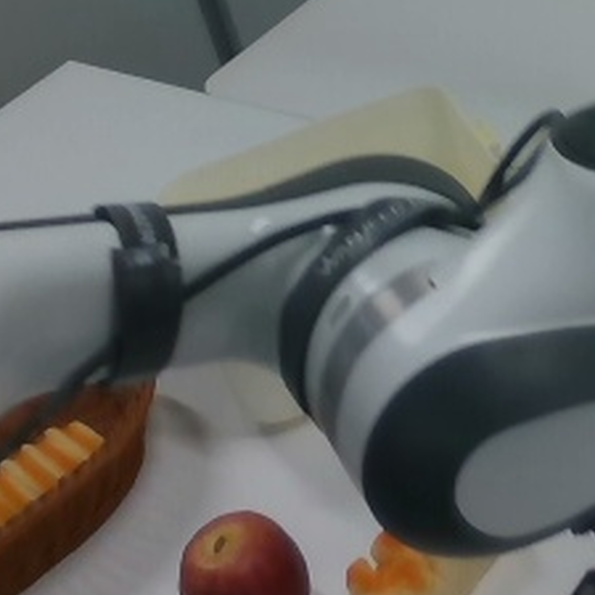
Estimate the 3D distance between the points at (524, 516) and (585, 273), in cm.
8.3
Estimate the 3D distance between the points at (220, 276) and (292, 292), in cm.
2.9
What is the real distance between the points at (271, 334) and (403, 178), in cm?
7.8
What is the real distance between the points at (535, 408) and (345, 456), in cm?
7.0
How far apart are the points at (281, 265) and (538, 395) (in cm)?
13.0
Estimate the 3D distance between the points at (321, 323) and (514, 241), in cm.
7.9
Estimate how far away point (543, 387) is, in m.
0.52
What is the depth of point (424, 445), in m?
0.51
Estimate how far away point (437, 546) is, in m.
0.54
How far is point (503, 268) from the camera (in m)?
0.53
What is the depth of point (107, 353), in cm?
58.1
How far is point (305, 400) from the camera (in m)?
0.57
